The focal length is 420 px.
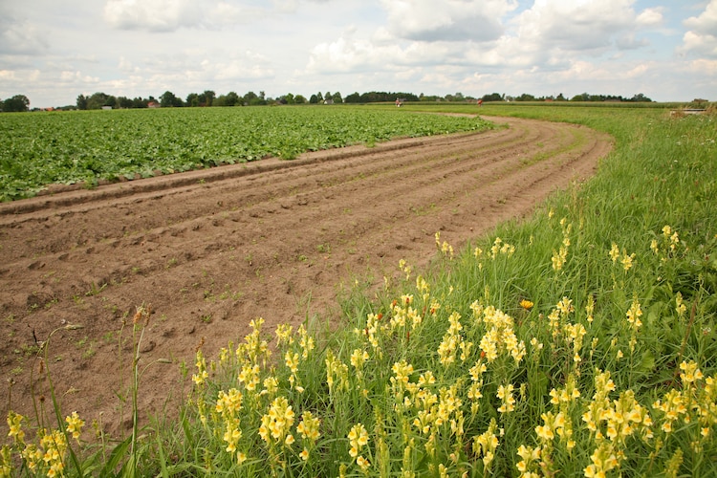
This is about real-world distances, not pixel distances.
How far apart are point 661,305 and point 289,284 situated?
388 centimetres

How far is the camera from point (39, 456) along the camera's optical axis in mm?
1978

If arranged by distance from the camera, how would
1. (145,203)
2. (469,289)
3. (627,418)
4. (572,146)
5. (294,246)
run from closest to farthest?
1. (627,418)
2. (469,289)
3. (294,246)
4. (145,203)
5. (572,146)

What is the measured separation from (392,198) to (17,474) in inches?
296

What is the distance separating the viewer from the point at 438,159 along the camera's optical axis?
13.9 m

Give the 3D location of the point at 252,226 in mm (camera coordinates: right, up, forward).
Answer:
(-1803, 220, 7102)

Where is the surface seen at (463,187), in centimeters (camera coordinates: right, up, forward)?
(253, 124, 1006)

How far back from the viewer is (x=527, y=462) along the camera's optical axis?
1.79 meters

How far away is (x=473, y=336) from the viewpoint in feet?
11.0

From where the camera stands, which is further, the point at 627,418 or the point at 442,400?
the point at 442,400

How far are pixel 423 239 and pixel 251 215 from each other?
10.5ft

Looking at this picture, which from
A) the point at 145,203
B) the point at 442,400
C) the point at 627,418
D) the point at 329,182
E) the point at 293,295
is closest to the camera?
the point at 627,418

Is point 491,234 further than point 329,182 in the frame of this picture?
No

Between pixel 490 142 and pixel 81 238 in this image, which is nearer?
pixel 81 238

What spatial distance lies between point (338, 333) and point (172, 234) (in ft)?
14.0

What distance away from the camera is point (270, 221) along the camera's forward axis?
7402mm

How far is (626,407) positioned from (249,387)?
1.83m

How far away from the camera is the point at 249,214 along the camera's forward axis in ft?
25.3

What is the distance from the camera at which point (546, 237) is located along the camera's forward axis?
5156mm

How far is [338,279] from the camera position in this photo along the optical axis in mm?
5402

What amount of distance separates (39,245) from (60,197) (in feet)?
9.45

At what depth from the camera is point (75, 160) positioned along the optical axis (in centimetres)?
1195

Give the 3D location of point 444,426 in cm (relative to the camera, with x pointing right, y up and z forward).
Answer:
(46, -101, 223)
